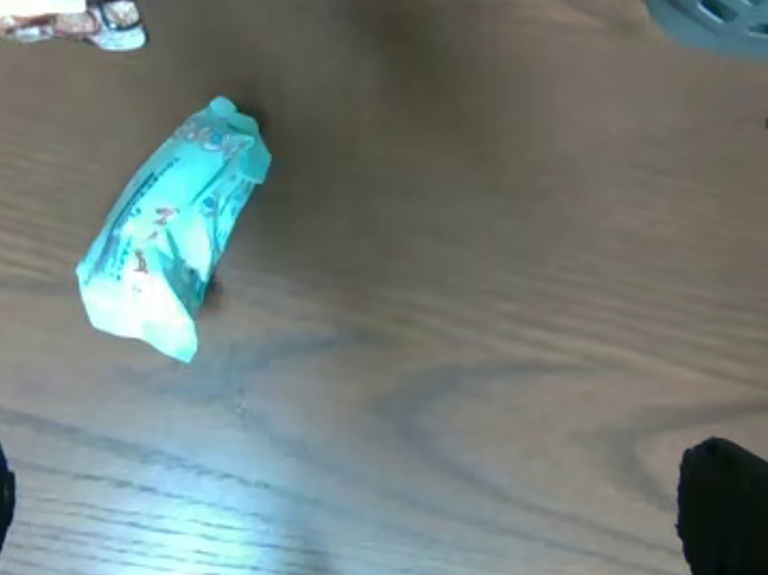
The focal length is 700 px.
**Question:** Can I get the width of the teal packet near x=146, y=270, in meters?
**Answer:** around 0.05 meters

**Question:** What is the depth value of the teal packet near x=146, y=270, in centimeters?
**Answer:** around 28 centimeters

